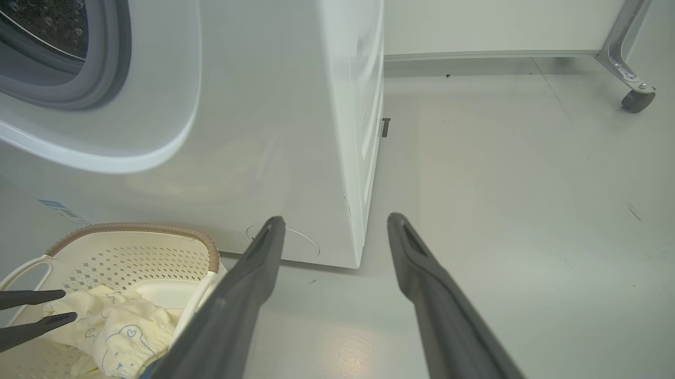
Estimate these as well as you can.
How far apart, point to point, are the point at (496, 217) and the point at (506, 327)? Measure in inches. 7.2 in
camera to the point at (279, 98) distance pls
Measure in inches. 7.2 in or so.
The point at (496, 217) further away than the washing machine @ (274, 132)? yes
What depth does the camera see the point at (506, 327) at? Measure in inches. Looks like 13.3 in.
